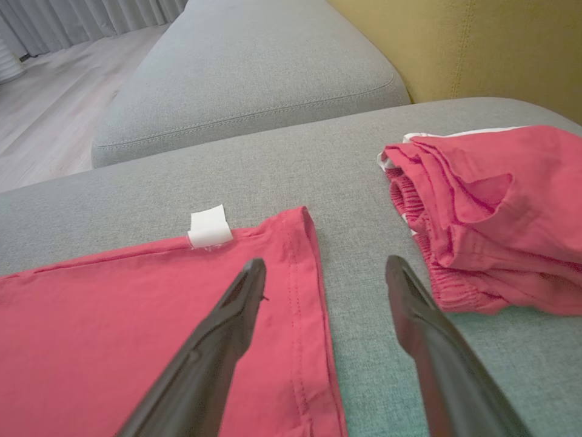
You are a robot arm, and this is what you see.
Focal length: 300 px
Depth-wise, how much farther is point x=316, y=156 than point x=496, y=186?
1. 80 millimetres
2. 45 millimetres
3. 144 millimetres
3
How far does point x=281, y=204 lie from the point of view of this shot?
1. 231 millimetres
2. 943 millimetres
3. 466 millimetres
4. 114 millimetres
1
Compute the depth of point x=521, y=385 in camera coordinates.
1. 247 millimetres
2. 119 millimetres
2
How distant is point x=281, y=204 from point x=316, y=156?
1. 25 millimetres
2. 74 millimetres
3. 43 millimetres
2
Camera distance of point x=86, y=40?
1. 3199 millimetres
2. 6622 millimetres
1
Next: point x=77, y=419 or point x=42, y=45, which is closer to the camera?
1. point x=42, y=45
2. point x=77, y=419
2
